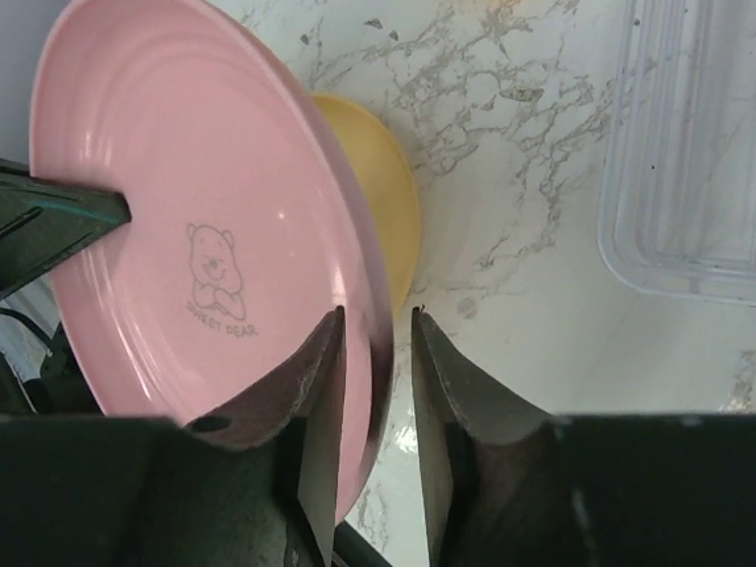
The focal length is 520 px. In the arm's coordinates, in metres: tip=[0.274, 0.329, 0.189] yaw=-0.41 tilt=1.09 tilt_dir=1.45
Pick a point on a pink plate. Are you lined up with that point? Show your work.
Pink plate: at (164, 106)
Going straight down, the gripper lands at: (525, 324)
Error right in the image ≈ -0.087 m
Error up in the image ≈ 0.081 m
Image right, in the arm's axes = (cos(yaw), sin(yaw)) = (cos(-0.41), sin(-0.41)) = (0.917, -0.399)
Image up, in the arm's axes = (-sin(yaw), cos(yaw)) = (0.399, 0.917)
Move = error right * image right + error up * image up = -0.087 * (0.917, -0.399) + 0.081 * (0.399, 0.917) = (-0.047, 0.109) m
New position = tip + move = (0.274, 0.329) + (-0.047, 0.109) = (0.227, 0.438) m
Distance to move = sqrt((-0.047)^2 + 0.109^2) = 0.119 m
Lined up (within 0.02 m)? 0.119 >= 0.02, so no
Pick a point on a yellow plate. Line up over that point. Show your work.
Yellow plate: at (371, 148)
Going straight down, the gripper lands at: (525, 324)
Error right in the image ≈ -0.088 m
Error up in the image ≈ 0.114 m
Image right, in the arm's axes = (cos(yaw), sin(yaw)) = (cos(-0.41), sin(-0.41)) = (0.917, -0.399)
Image up, in the arm's axes = (-sin(yaw), cos(yaw)) = (0.399, 0.917)
Move = error right * image right + error up * image up = -0.088 * (0.917, -0.399) + 0.114 * (0.399, 0.917) = (-0.035, 0.140) m
New position = tip + move = (0.274, 0.329) + (-0.035, 0.140) = (0.239, 0.469) m
Distance to move = sqrt((-0.035)^2 + 0.140^2) = 0.144 m
Lined up already (within 0.02 m)? 0.144 >= 0.02, so no
